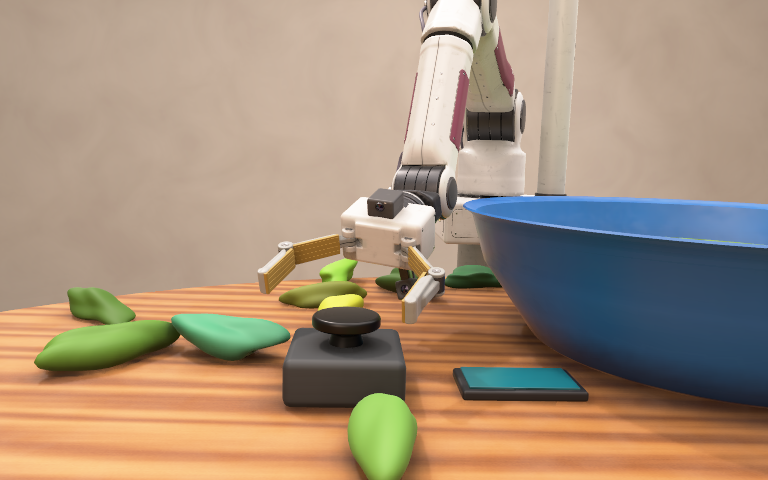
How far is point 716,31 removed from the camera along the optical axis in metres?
3.108

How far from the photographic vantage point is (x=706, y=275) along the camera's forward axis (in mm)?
488

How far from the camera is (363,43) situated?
3.042m

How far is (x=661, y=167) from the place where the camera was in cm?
319.7

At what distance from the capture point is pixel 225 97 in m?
3.051

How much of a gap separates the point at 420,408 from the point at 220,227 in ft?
9.079

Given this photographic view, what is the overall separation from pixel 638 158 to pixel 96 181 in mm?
2863

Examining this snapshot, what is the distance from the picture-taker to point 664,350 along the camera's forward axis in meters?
0.552

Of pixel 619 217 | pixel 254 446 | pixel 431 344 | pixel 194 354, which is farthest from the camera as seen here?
pixel 619 217

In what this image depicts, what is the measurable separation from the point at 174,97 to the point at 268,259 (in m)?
0.960

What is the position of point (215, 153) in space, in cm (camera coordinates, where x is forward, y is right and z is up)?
(308.8, -87.7, 45.0)

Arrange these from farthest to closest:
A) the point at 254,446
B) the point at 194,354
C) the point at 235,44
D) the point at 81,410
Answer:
1. the point at 235,44
2. the point at 194,354
3. the point at 81,410
4. the point at 254,446

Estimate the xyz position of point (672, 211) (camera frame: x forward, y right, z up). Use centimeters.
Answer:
(101.6, 49.4, 4.9)

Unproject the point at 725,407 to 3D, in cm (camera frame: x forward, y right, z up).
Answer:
(55.7, 32.0, -15.7)

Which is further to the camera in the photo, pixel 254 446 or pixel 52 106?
pixel 52 106

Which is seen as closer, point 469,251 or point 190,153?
point 469,251

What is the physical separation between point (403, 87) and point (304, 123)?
54.7cm

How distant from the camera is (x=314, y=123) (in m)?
3.088

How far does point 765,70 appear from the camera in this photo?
10.325 ft

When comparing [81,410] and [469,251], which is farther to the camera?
[469,251]

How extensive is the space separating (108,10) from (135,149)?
693mm

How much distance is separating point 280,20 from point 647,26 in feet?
6.226

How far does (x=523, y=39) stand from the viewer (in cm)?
307.2
